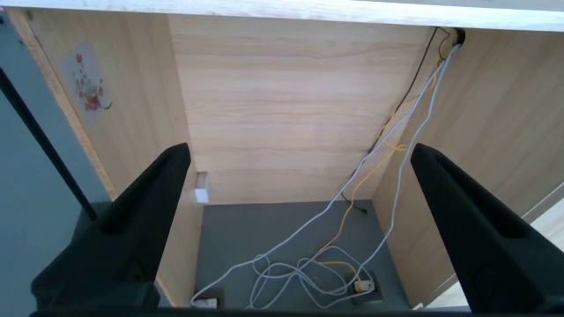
Between the surface at (524, 193) and the surface at (237, 68), the one lying at greater depth is the surface at (237, 68).
From where the picture was taken, the surface at (390, 282) is about 113.3cm away.
Looking through the camera, the surface at (116, 140) is about 41.6cm away.
The surface at (308, 122) is at a depth of 100.1cm.
